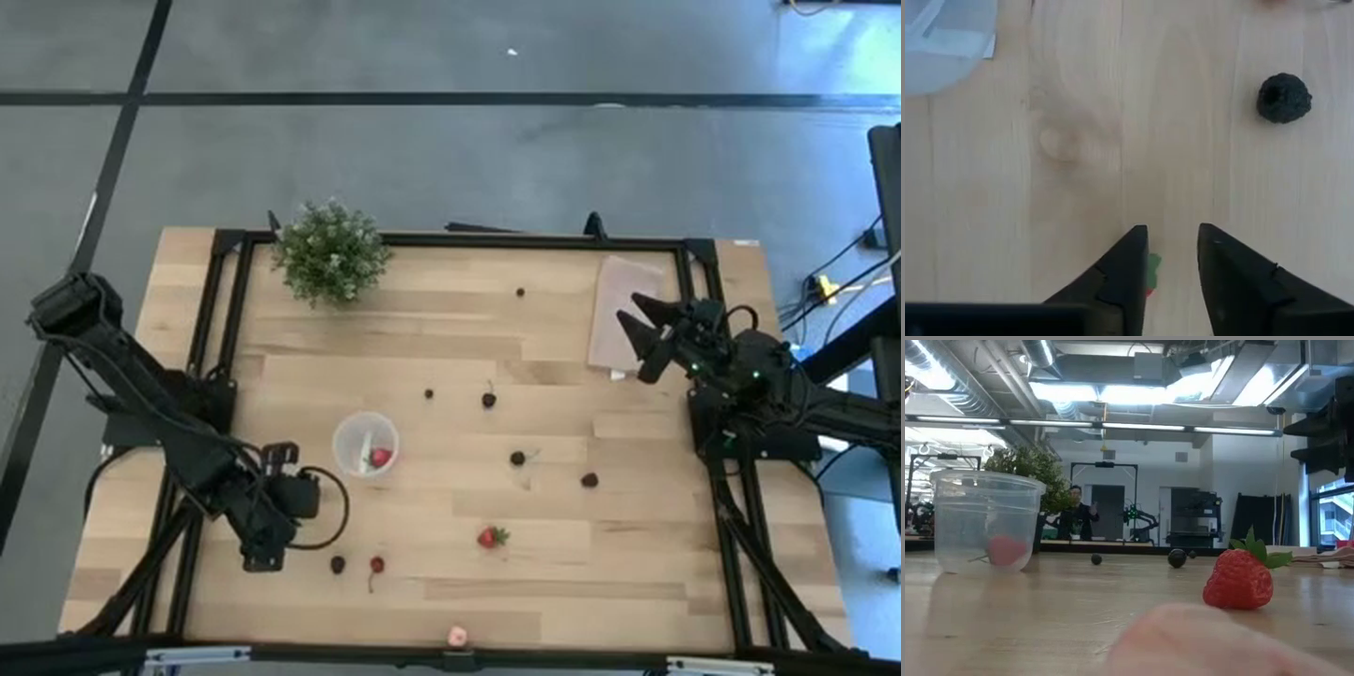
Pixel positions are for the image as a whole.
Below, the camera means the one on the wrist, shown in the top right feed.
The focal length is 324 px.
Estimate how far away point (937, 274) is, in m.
0.161
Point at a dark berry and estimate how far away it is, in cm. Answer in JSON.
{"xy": [1283, 99], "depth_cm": 15.6}
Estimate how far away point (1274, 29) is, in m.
0.168
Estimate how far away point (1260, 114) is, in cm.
16.6
